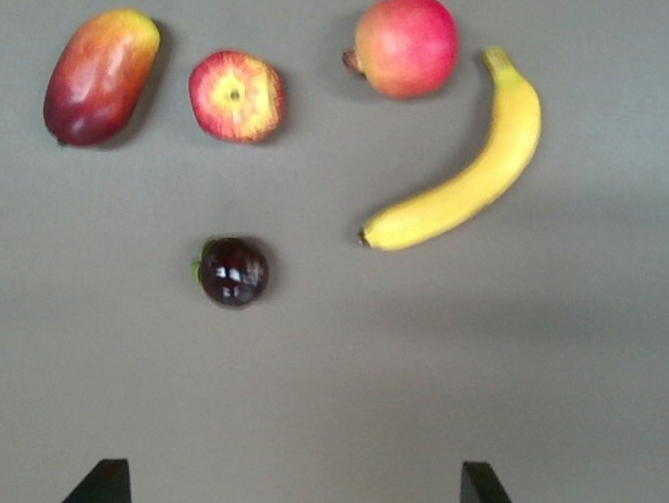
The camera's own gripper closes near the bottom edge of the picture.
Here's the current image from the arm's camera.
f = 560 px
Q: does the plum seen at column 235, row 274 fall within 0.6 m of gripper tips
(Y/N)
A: Y
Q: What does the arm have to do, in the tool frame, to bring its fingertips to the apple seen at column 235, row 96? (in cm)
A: left: 6.2, up: 17.6, forward: 27.3
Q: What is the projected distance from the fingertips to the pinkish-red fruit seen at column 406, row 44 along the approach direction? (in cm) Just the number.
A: 25.7
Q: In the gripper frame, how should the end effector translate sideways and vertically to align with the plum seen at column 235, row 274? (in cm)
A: left: 6.8, up: 3.9
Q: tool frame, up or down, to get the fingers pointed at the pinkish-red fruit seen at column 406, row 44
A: up
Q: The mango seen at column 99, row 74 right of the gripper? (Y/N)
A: N
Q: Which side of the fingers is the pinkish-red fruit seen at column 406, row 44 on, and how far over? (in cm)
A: right: 6.4
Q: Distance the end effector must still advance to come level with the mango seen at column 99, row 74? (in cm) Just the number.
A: 28.3
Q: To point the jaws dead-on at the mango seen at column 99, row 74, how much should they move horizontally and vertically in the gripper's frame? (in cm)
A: left: 16.8, up: 19.5
